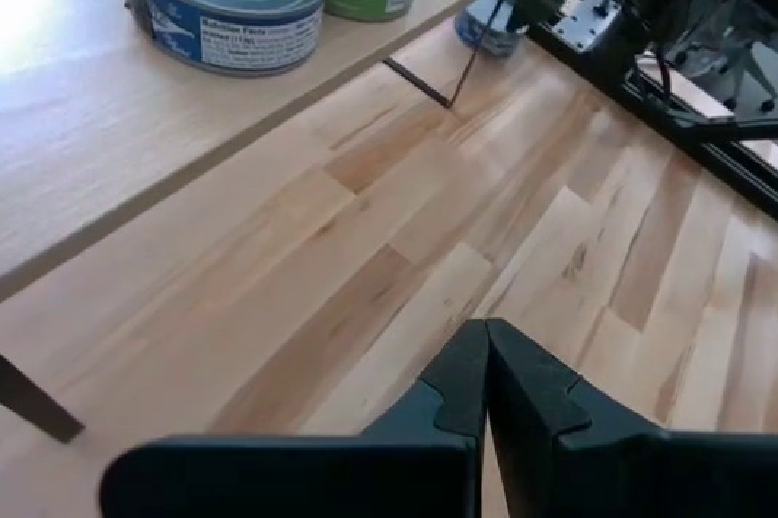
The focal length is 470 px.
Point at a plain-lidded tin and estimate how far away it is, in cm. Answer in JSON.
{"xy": [244, 35], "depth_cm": 19.8}
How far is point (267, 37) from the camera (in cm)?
20.3
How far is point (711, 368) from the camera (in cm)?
42.6
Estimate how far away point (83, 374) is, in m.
0.258
